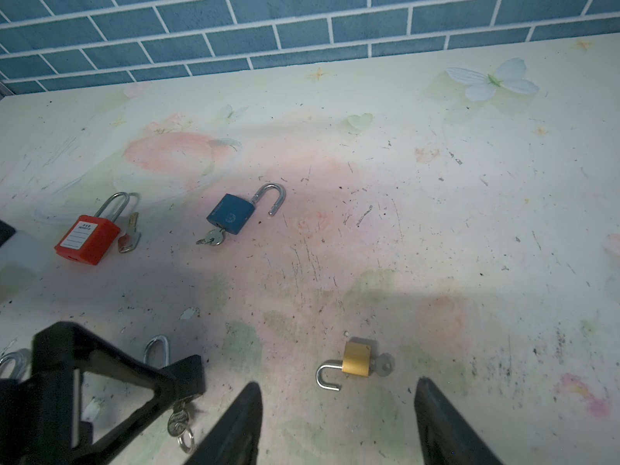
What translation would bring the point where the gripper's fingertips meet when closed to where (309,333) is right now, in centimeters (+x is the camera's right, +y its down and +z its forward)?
(-0.8, 2.5, 12.4)

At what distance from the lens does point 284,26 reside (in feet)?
1.472

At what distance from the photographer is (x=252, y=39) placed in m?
0.474

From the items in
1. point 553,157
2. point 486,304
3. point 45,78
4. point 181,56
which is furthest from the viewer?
point 45,78

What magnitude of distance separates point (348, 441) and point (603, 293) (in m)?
0.222

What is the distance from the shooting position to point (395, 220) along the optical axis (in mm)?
256

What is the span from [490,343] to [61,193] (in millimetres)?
526

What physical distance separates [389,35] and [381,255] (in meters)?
0.380

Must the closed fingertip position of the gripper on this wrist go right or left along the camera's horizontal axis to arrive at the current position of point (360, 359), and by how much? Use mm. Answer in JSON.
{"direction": "right", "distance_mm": 30}

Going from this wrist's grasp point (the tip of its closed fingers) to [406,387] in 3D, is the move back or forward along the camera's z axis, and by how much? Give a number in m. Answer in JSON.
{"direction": "forward", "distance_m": 0.088}

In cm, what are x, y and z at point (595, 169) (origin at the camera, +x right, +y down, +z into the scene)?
(28.9, -6.1, 23.9)

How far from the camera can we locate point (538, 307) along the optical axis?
0.612 feet

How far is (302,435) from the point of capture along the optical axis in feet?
0.588

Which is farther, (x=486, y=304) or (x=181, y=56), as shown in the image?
(x=181, y=56)

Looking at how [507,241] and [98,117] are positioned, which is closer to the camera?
[507,241]

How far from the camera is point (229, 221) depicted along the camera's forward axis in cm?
28.1

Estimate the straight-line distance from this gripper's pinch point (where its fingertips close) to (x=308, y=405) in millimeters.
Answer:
116

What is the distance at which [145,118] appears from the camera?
457 millimetres

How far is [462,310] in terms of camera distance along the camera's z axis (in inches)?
7.79

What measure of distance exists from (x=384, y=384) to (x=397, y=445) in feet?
0.114

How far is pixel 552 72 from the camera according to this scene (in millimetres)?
327

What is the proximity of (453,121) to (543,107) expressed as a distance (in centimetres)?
10.7

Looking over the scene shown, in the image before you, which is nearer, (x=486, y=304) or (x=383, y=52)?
(x=486, y=304)

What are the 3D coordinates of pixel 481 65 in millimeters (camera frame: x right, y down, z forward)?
(246, -223, 361)

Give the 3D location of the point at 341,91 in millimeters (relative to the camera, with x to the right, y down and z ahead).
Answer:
(49, -194, 393)

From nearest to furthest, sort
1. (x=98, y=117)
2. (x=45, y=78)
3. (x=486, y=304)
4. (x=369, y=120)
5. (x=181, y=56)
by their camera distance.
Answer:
(x=486, y=304) < (x=369, y=120) < (x=98, y=117) < (x=181, y=56) < (x=45, y=78)

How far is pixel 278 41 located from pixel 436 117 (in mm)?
308
